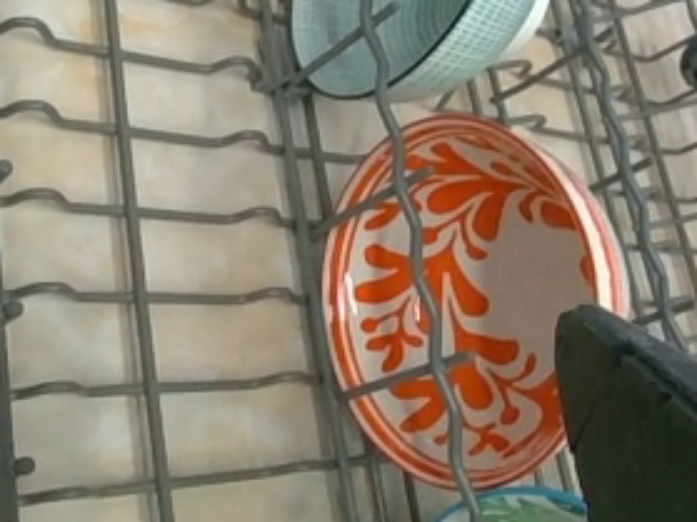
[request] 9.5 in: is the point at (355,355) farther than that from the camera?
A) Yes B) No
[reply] A) Yes
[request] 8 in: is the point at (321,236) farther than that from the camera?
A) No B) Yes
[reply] B) Yes
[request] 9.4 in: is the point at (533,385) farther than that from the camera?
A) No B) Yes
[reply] B) Yes
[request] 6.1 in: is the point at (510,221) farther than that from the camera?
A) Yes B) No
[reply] A) Yes
